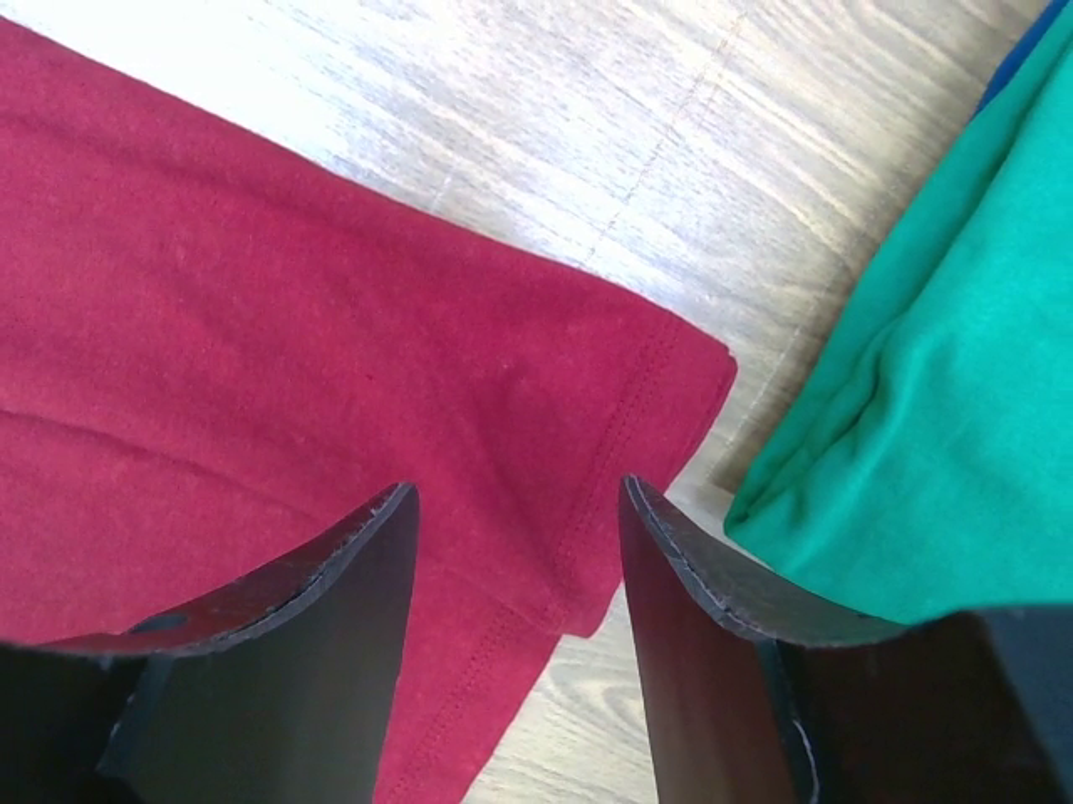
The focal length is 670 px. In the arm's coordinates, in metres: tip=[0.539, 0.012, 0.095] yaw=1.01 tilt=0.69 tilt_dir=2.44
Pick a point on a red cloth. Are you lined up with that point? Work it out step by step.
Red cloth: pixel (247, 342)
Going straight down, the gripper lands at: (502, 434)
Gap right in the image ≈ -0.074 m
Gap up in the image ≈ 0.031 m
Image right, in the arm's axes = (cos(yaw), sin(yaw)) = (cos(1.01), sin(1.01)) = (0.532, 0.847)
Image up, in the arm's axes = (-sin(yaw), cos(yaw)) = (-0.847, 0.532)
Move = gap right × image right + gap up × image up = -0.074 × (0.532, 0.847) + 0.031 × (-0.847, 0.532) = (-0.066, -0.046) m
Goal = tip + move = (0.539, 0.012) + (-0.066, -0.046) = (0.473, -0.034) m
Distance to move = √((-0.066)² + (-0.046)²) = 0.080 m
Lined up (within 0.02 m)? 0.080 ≥ 0.02, so no
